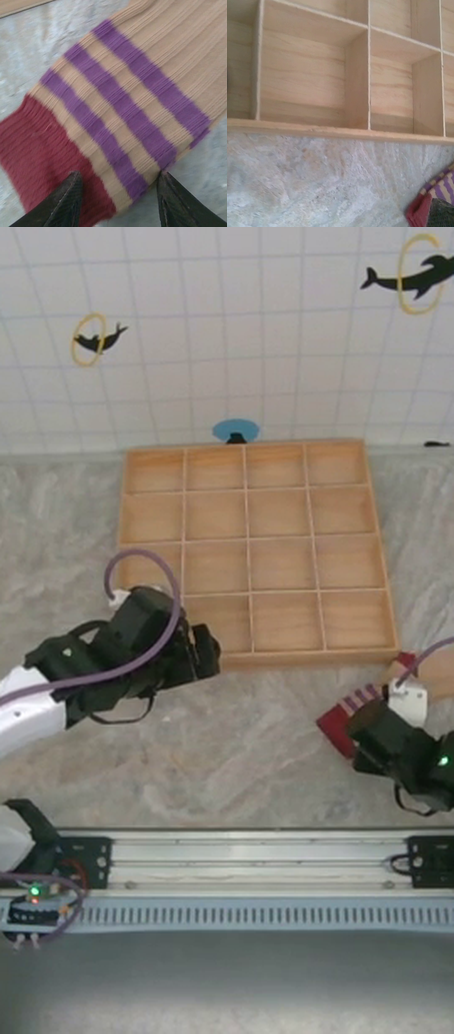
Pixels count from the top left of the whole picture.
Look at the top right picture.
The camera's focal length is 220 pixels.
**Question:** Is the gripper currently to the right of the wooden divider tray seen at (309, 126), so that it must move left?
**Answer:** Yes.

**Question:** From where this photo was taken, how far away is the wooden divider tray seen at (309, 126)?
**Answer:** 19.4 cm.

